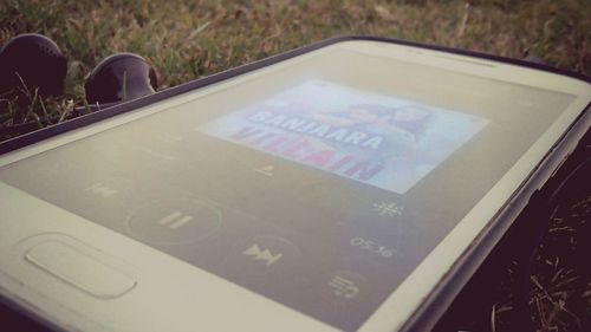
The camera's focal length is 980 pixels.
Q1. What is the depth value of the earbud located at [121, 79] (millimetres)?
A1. 197

